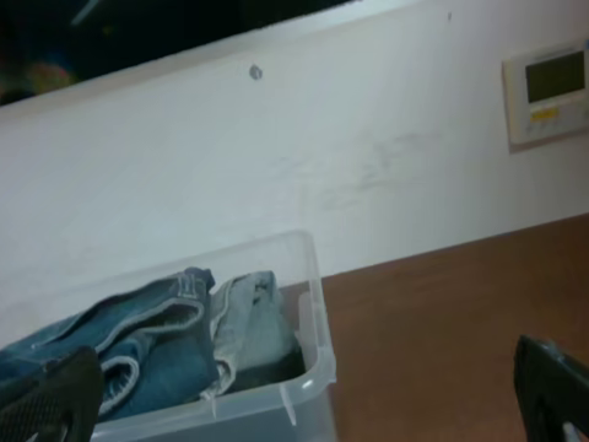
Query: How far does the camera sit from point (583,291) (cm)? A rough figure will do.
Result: approximately 46 centimetres
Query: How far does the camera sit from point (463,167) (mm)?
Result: approximately 612 millimetres
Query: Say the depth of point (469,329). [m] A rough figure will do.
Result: approximately 0.45 metres
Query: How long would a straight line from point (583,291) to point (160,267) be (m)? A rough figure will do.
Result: approximately 0.59 metres
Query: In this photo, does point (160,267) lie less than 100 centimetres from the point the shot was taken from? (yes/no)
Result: yes
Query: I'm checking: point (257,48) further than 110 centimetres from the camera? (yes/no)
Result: no
